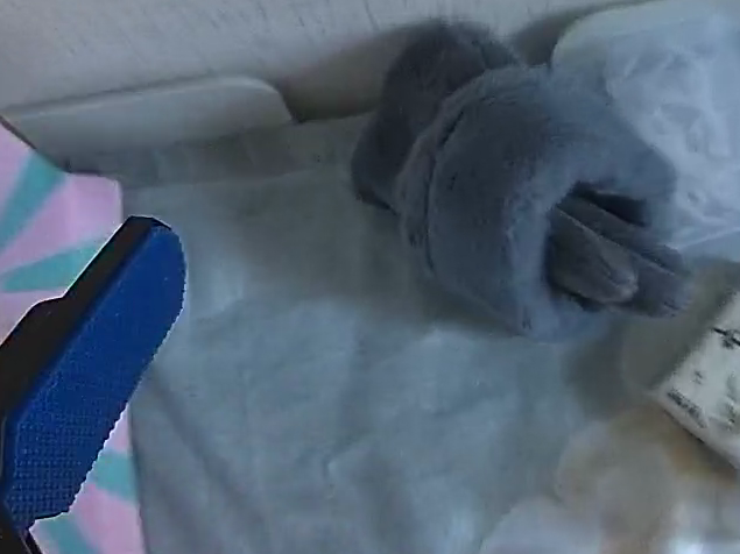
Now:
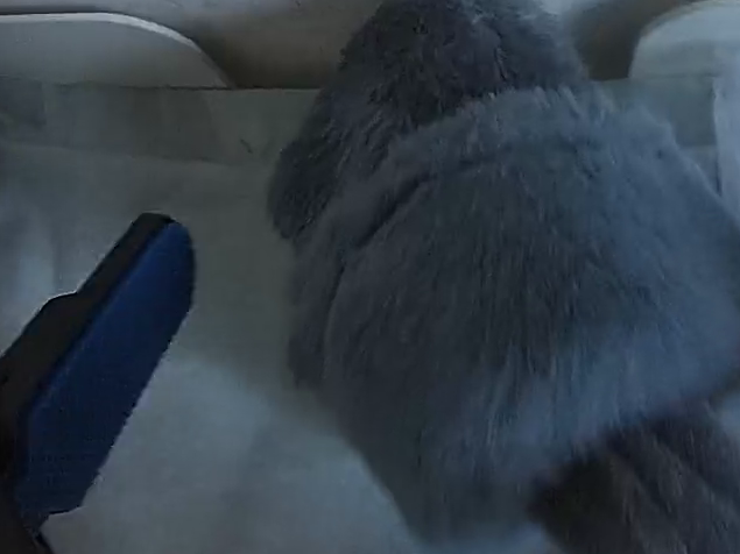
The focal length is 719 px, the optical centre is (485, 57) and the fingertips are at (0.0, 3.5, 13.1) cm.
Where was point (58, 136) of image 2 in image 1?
[171, 177]
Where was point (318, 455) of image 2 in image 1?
[407, 340]
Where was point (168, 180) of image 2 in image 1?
[265, 189]
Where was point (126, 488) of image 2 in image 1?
[267, 411]
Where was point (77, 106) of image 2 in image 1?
[184, 155]
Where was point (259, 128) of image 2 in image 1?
[322, 145]
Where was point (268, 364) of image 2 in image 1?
[360, 292]
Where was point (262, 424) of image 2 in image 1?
[361, 333]
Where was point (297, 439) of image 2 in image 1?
[390, 334]
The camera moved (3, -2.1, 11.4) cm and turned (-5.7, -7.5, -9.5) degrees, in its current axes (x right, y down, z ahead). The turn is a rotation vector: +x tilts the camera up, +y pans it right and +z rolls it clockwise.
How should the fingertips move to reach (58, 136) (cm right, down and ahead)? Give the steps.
Match in image 1: (171, 177)
Lens distortion: too large to triangulate
Depth by eye ≈ 20.0 cm
Right of the camera ≈ -13.7 cm
Down from the camera ≈ 2.5 cm
Offset = (right, down, depth) - fingertips = (-13.7, 2.5, 20.0) - (0.0, 3.5, 13.1) = (-13.7, -1.0, 6.9) cm
Between the fingers? no
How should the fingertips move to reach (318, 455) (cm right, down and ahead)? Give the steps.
Match in image 1: (407, 340)
Lens distortion: too large to triangulate
Depth by eye ≈ 16.3 cm
Right of the camera ≈ -4.4 cm
Down from the camera ≈ 10.4 cm
Offset = (right, down, depth) - fingertips = (-4.4, 10.4, 16.3) - (0.0, 3.5, 13.1) = (-4.4, 6.9, 3.2) cm
Between the fingers? no
